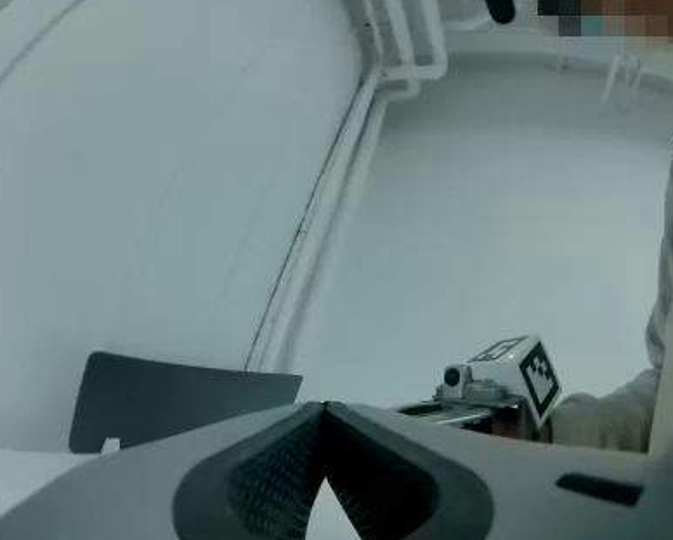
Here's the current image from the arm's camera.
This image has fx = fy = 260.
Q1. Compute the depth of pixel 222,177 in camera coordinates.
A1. About 743 millimetres.

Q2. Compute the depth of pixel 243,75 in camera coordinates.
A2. About 721 millimetres.

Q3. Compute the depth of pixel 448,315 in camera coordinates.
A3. About 1066 millimetres.

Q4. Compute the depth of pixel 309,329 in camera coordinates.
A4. About 1140 millimetres.

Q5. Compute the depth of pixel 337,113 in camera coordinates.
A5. About 1277 millimetres.

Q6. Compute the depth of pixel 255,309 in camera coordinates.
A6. About 968 millimetres.

